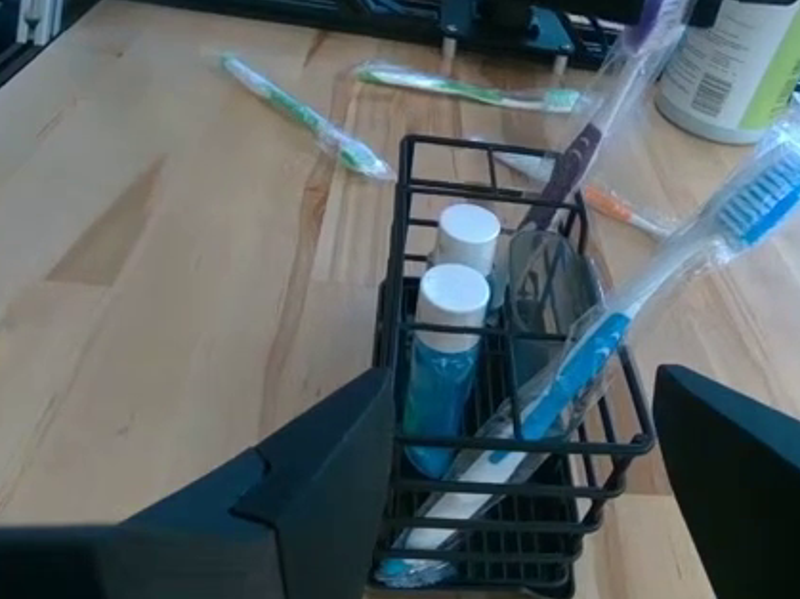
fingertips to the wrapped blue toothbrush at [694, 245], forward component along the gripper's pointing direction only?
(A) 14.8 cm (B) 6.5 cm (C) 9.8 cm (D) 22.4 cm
(B) 6.5 cm
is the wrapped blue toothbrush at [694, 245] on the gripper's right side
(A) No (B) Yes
(B) Yes
